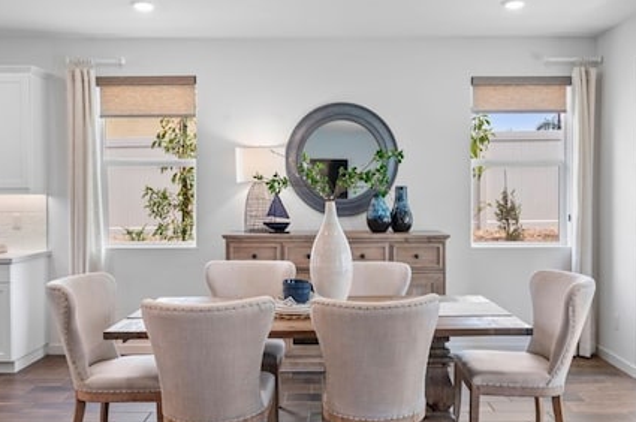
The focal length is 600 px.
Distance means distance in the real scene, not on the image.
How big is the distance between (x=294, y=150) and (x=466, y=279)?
1842 mm

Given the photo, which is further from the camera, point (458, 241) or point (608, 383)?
point (458, 241)

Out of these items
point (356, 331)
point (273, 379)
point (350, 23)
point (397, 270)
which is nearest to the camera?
point (356, 331)

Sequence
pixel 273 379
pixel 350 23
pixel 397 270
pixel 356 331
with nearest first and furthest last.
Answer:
pixel 356 331 < pixel 273 379 < pixel 397 270 < pixel 350 23

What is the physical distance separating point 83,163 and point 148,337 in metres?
2.87

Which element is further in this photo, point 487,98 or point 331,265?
point 487,98

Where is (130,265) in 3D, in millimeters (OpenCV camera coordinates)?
(-1595, 466, 5192)

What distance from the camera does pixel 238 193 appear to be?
5.15 metres

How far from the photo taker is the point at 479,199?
523cm

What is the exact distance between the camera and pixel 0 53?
17.0 feet

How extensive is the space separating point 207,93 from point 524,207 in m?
2.91

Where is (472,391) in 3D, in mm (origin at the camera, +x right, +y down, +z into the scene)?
(756, 882, 2945)

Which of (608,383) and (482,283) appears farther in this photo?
(482,283)

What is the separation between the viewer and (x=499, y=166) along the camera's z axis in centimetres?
521

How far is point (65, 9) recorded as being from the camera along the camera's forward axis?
4293mm

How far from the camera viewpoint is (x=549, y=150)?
520 cm

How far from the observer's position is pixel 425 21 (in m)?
4.56

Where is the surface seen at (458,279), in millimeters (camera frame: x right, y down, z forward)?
(1213, 585, 5172)

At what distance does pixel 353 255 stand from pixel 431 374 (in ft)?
5.61

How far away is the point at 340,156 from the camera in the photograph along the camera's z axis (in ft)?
16.7

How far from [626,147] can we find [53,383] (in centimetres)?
461

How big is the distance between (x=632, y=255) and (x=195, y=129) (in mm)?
3630

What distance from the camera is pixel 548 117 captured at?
5197 millimetres
